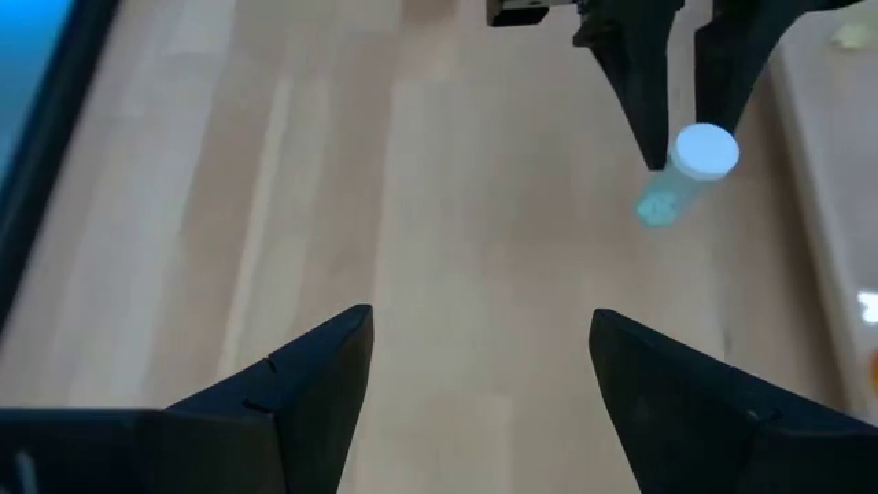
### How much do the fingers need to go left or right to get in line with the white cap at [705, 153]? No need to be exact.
11 centimeters to the right, approximately.

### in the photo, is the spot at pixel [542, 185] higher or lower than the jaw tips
The spot at pixel [542, 185] is higher in the photo.

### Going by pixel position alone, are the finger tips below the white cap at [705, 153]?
Yes.

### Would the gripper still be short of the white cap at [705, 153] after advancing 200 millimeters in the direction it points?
no

